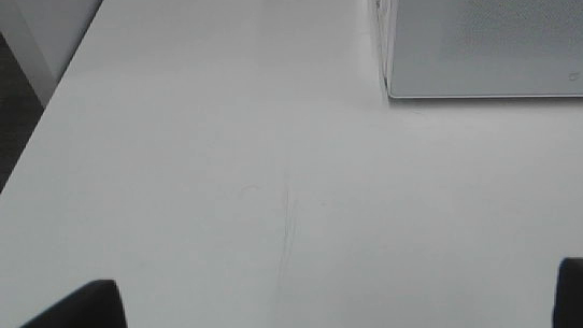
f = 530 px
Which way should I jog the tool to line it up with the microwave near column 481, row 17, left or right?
right
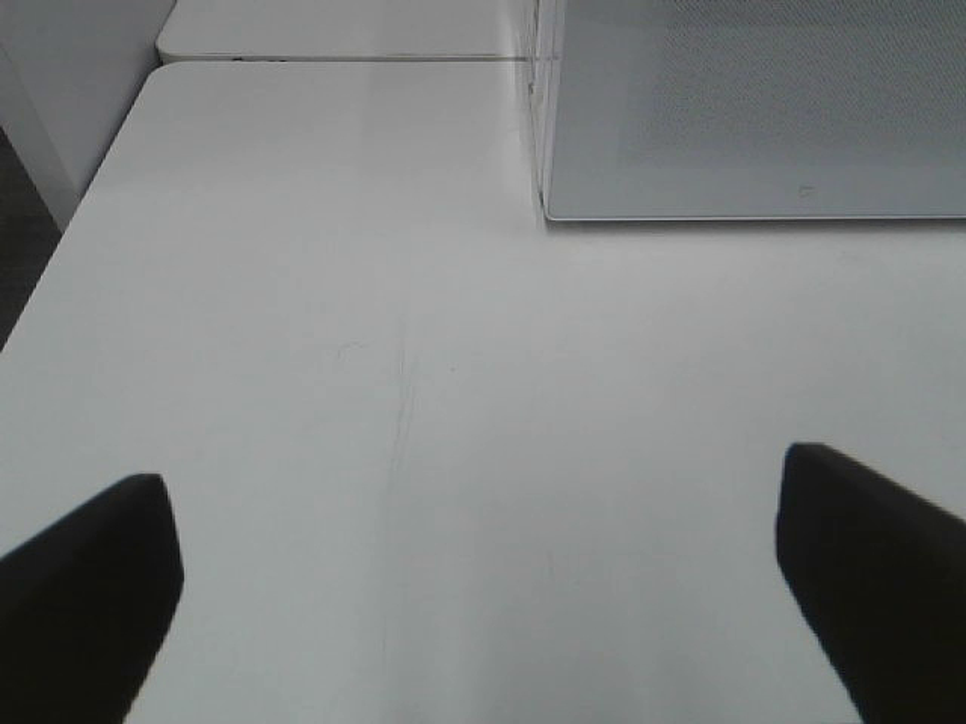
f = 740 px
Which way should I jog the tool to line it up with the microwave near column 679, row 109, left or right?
right
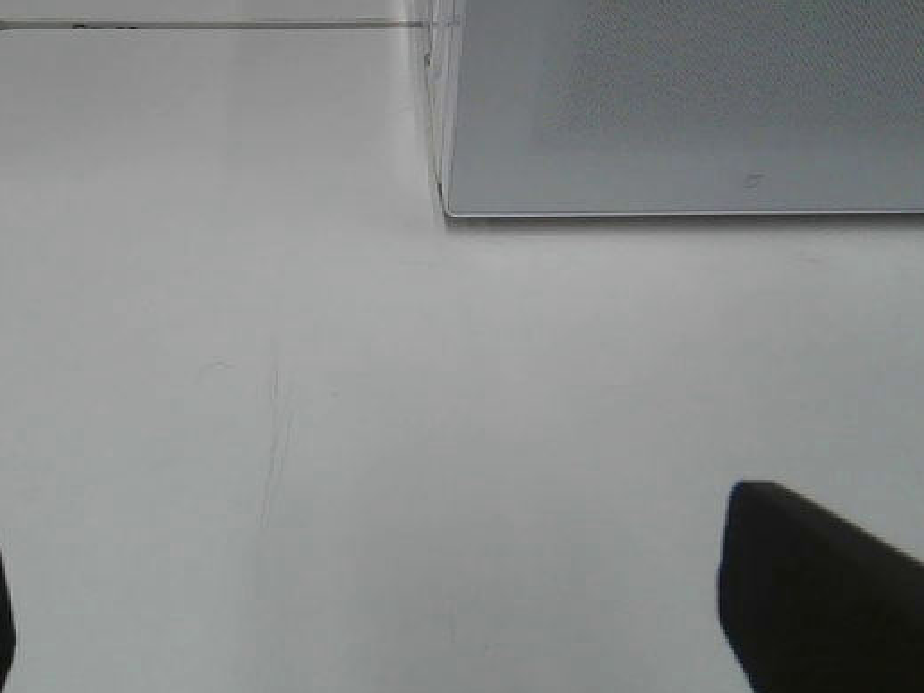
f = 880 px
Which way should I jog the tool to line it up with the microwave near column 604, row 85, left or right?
right
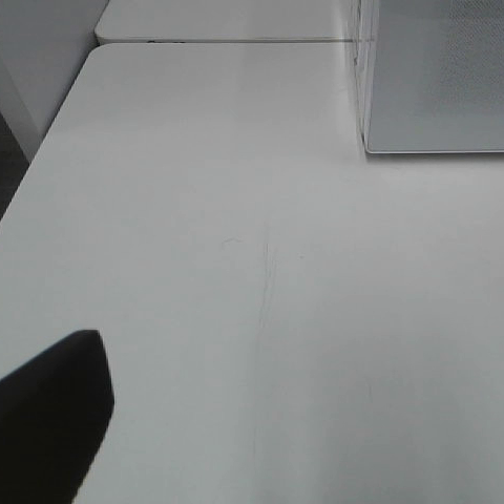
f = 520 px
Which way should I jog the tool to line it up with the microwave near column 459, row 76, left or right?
right
